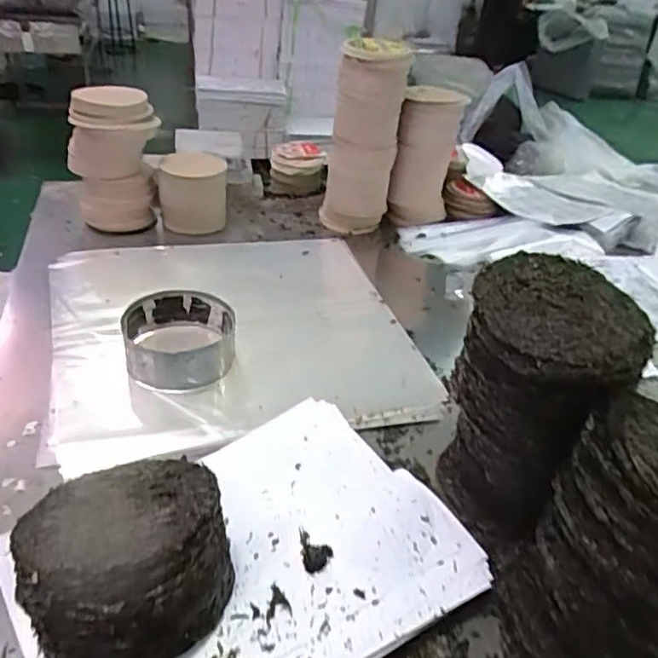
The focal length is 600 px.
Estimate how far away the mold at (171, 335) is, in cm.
100.7
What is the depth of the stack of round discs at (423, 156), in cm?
153.7
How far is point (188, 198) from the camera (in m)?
1.34
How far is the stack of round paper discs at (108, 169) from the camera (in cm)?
136.5
